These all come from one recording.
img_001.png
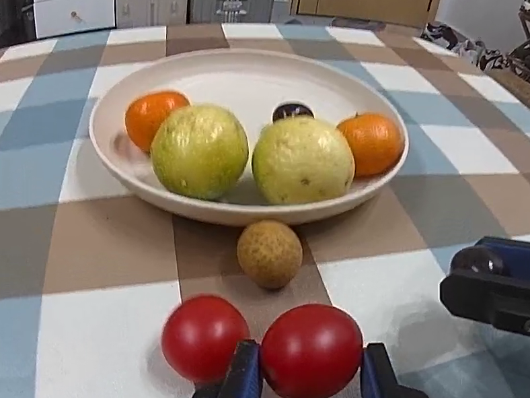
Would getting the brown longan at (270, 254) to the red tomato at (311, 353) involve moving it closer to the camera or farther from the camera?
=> closer
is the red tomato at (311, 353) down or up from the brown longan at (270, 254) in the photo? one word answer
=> down
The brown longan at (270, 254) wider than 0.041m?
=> No.
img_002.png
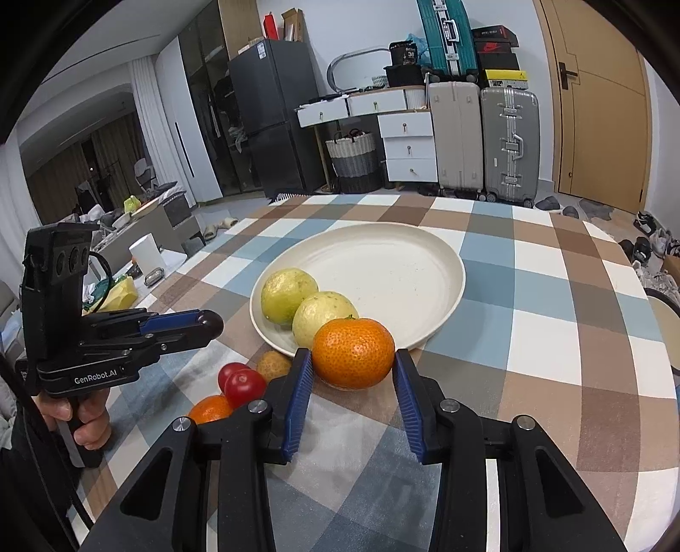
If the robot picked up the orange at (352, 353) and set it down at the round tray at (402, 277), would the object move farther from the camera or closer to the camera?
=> farther
